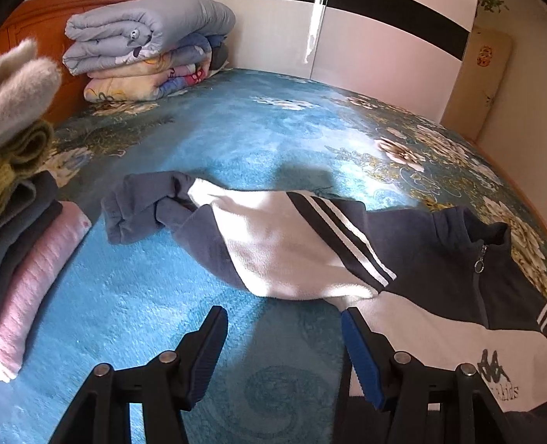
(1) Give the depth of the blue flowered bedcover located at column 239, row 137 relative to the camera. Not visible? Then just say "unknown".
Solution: 0.492 metres
